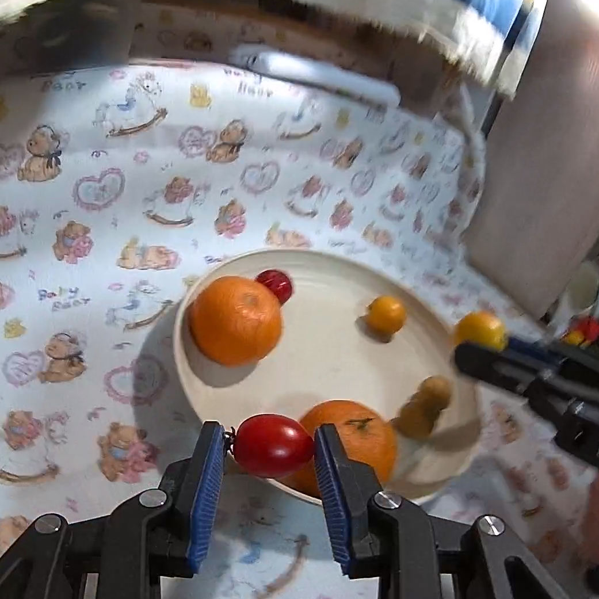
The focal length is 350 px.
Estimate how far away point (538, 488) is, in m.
0.183
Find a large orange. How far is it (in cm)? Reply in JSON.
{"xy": [236, 319], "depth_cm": 17.6}
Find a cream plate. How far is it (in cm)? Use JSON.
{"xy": [323, 358], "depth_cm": 22.0}
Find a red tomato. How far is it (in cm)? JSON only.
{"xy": [274, 446], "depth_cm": 11.4}
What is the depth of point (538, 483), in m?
0.187
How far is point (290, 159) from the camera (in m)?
0.270
